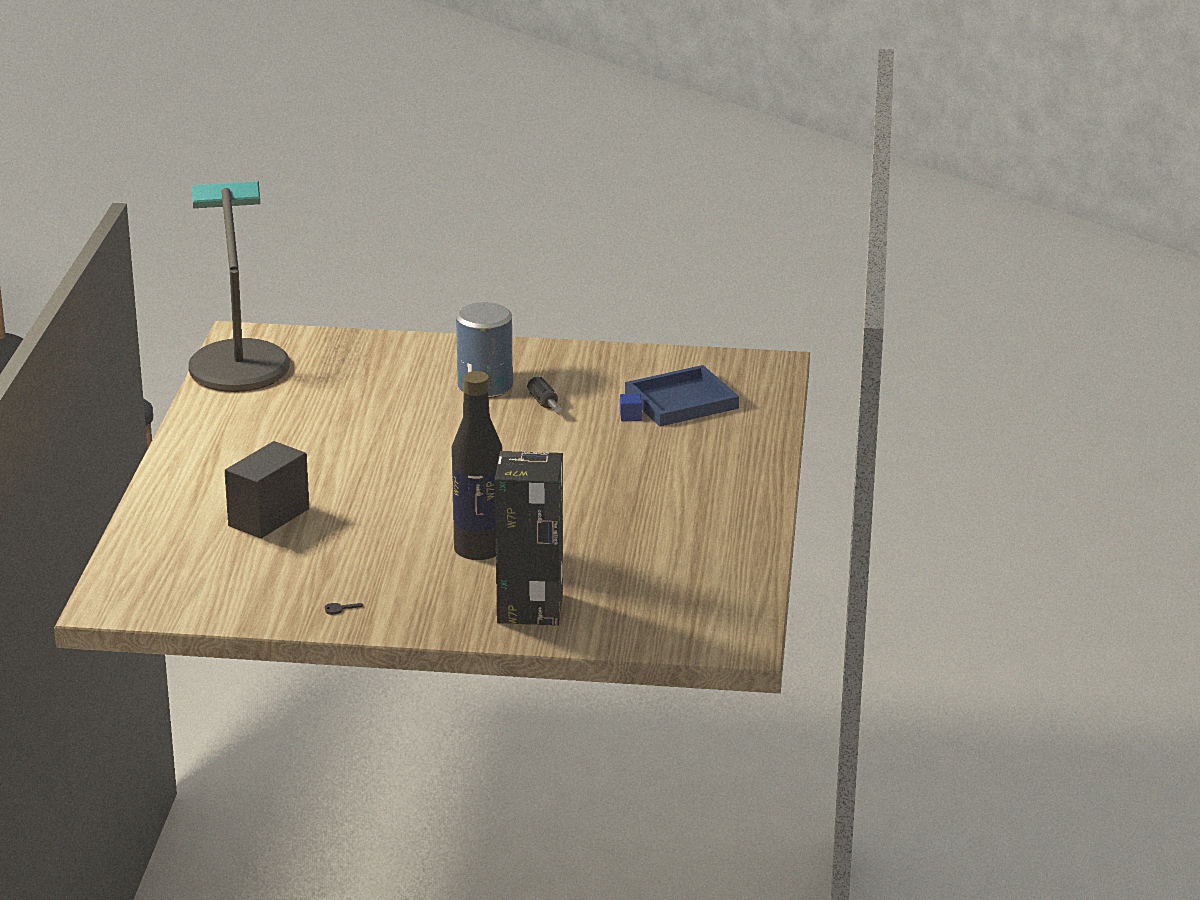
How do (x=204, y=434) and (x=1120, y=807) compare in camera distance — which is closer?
(x=204, y=434)

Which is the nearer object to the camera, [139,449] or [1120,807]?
[139,449]

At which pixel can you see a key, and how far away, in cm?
(339, 607), 318.4 cm

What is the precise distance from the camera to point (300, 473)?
3354 millimetres

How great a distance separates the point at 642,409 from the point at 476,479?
0.447m

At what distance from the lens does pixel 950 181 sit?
6.405 m

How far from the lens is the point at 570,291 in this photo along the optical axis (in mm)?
5873

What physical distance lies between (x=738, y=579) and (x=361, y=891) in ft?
3.556

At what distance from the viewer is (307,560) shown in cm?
328.3

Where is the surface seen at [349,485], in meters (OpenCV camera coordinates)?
(-0.314, 0.045, 3.443)

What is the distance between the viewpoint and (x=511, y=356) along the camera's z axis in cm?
364.8

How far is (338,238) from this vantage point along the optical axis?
6.107m

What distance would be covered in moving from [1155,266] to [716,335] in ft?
3.387

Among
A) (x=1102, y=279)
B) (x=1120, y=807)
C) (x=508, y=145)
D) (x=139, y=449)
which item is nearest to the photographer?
(x=139, y=449)

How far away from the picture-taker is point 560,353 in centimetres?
376.9

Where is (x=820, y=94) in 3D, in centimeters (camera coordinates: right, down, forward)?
(53.2, -85.7, 662.4)

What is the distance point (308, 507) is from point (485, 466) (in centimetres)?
28.2

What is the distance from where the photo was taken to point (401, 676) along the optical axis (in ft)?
14.978

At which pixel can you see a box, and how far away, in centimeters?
(267, 489), 330.8 centimeters
